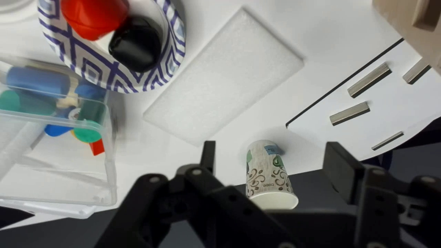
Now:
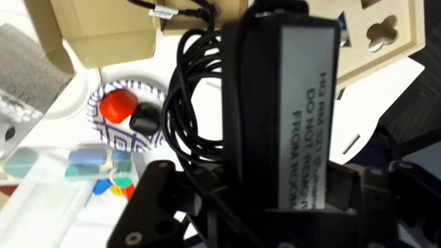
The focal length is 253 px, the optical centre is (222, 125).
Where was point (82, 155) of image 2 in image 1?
[30, 77]
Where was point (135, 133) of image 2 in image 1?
[116, 62]
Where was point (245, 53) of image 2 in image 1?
moved
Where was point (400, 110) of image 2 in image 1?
hidden
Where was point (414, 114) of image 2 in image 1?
hidden
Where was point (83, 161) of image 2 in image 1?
[32, 87]
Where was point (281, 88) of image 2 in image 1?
out of view
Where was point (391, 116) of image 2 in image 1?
hidden
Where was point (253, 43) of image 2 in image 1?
moved
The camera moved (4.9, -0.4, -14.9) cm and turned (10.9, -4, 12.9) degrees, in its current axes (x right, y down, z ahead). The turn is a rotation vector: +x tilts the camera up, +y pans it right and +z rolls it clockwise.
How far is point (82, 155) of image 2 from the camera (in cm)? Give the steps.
Match in image 1: (30, 77)
Lens distortion: small
Without the rotation = (30, 77) rotated by (-10.9, 4, -12.9) degrees = (56, 166)
Disparity in x = 56 − 82 = -26 px
Pixels from centre = 56 − 222 = -166 px
Depth = (focal length × move right − pixels from centre × move ahead) ÷ disparity = (253 × 4.9 − (-166) × (-14.9)) ÷ (-26) = (1239.7 − 2473.4) ÷ (-26) = -1233.7 ÷ (-26) = 47.5 cm
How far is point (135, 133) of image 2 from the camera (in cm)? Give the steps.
Match in image 1: (116, 62)
Lens distortion: small
Without the rotation = (116, 62) rotated by (-10.9, 4, -12.9) degrees = (132, 134)
Disparity in x = 132 − 135 = -3 px, too small to triangulate
Depth ≈ 48.8 cm
